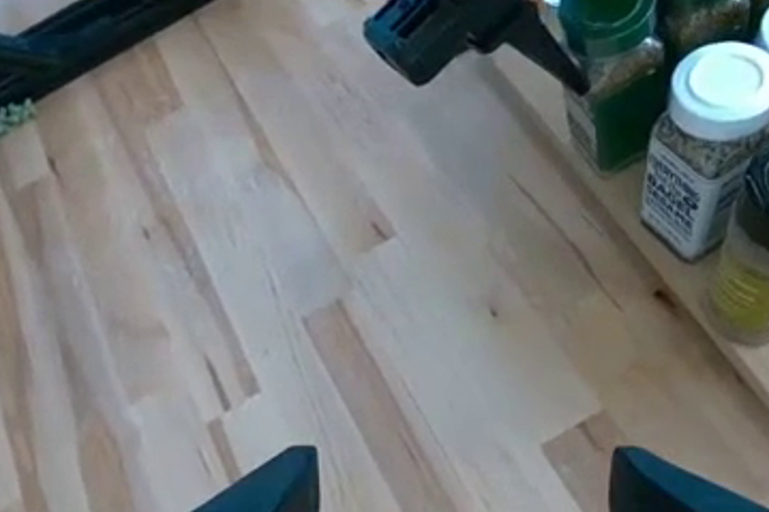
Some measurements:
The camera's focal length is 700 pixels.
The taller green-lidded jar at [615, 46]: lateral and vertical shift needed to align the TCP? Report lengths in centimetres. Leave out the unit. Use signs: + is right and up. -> (+9.1, +7.9)
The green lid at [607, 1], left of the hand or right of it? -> right
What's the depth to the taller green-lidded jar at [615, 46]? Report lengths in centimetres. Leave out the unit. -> 33.3
